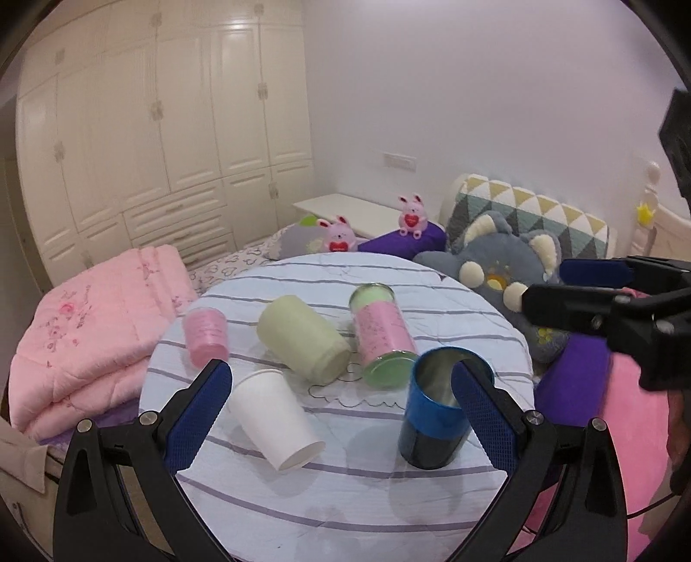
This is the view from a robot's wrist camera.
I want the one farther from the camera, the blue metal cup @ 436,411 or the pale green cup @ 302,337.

the pale green cup

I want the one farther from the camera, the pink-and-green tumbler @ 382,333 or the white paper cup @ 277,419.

the pink-and-green tumbler

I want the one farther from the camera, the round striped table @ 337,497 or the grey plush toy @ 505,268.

the grey plush toy

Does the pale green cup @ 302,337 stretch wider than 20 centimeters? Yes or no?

no

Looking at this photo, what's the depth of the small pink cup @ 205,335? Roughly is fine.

31 centimeters

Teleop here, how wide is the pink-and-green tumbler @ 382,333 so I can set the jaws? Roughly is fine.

6 centimeters

